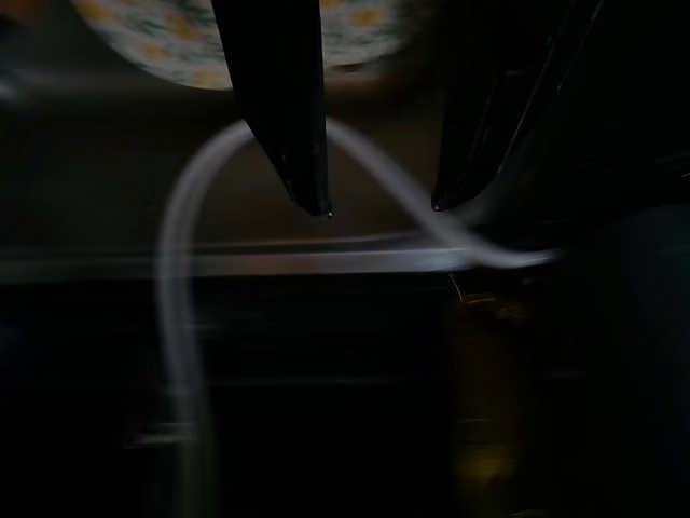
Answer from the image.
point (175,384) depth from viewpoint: 34.2 cm
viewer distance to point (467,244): 30.1 cm
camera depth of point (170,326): 36.1 cm
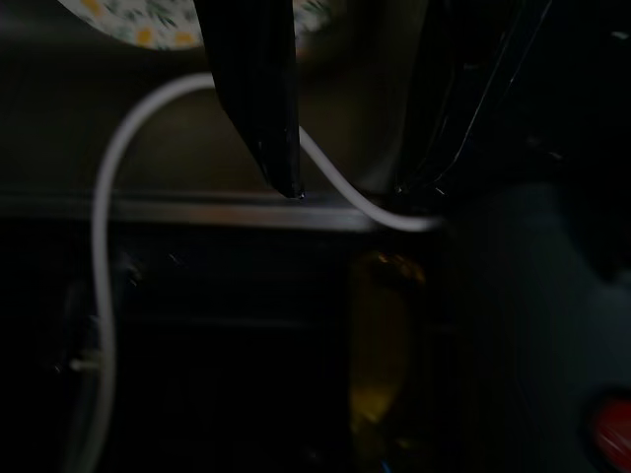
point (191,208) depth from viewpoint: 35.8 cm
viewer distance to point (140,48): 38.7 cm
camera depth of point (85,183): 35.8 cm
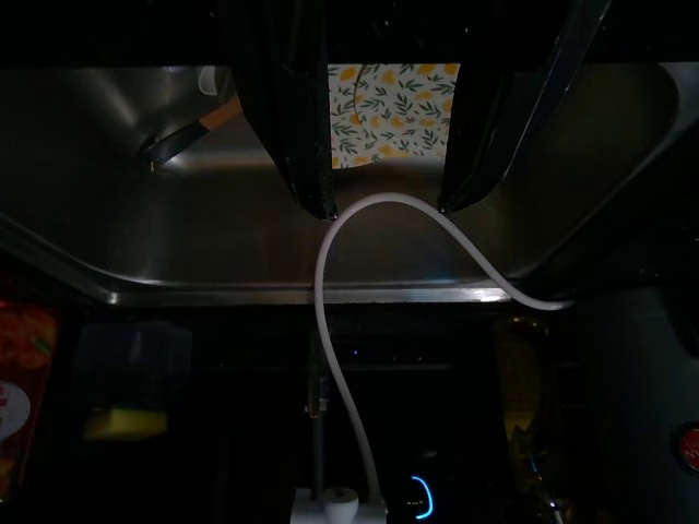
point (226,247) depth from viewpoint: 53.2 cm
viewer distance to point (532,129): 7.4 cm
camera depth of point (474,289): 51.6 cm
